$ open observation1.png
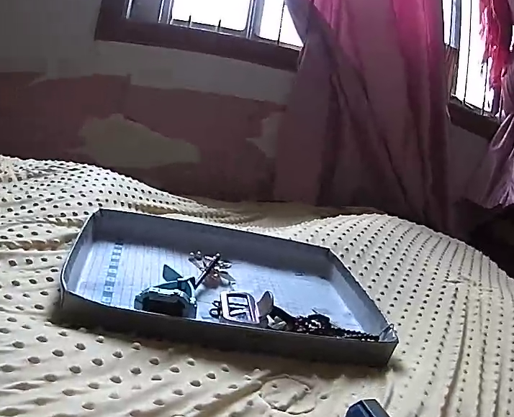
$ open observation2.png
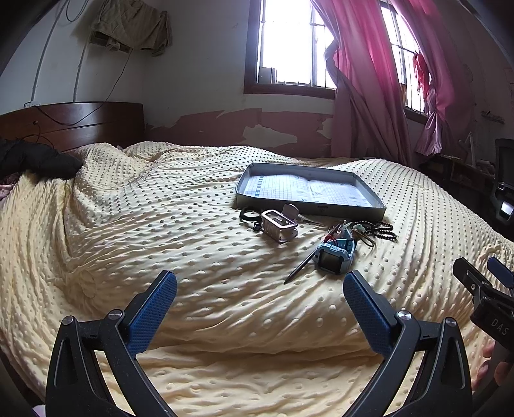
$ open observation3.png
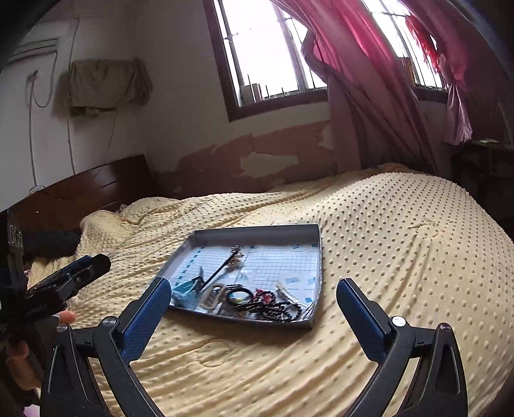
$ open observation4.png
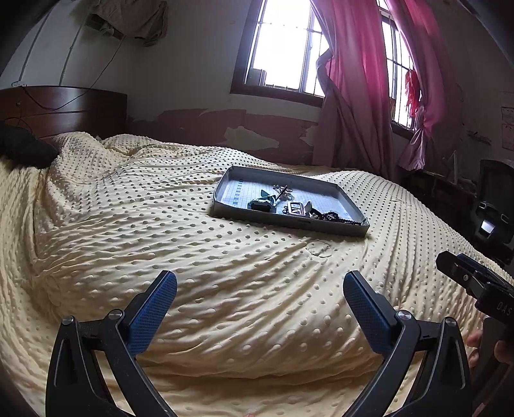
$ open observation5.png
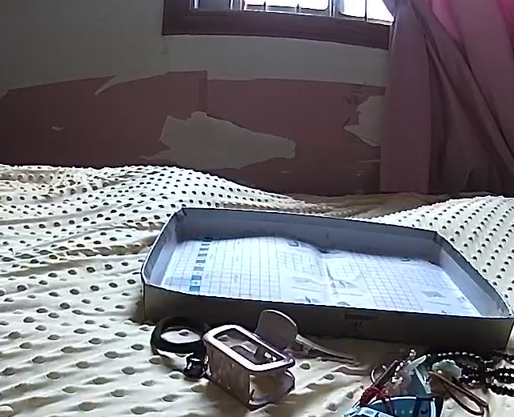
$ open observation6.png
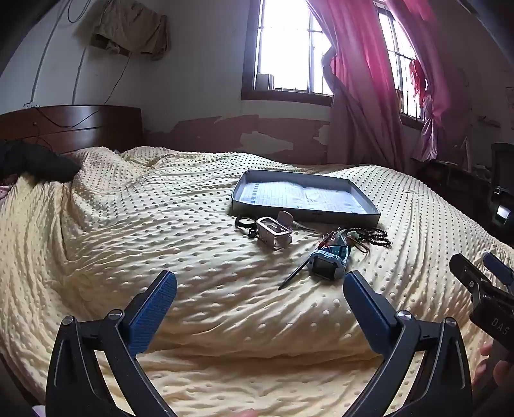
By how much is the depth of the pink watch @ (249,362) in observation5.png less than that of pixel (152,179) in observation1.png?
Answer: 42.0 inches.
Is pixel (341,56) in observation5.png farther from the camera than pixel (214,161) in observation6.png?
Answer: Yes.
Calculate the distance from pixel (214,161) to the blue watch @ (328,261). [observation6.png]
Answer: Approximately 25.9 inches.
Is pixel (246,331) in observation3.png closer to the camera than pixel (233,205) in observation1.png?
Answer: Yes.
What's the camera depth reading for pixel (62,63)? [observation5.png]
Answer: Approximately 54.1 inches.
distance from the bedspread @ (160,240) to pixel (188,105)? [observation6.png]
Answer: Approximately 54.2 inches.
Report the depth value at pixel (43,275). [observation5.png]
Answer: Approximately 17.2 inches.
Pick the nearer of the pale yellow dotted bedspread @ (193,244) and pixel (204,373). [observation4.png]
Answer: Pixel (204,373).
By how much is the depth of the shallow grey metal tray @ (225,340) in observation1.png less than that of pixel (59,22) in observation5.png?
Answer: 38.1 inches.
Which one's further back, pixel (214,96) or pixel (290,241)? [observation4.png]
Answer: Pixel (214,96).
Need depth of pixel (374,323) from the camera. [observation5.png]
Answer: Approximately 15.7 inches.
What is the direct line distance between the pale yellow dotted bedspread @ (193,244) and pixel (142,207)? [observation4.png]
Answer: Approximately 5.4 inches.
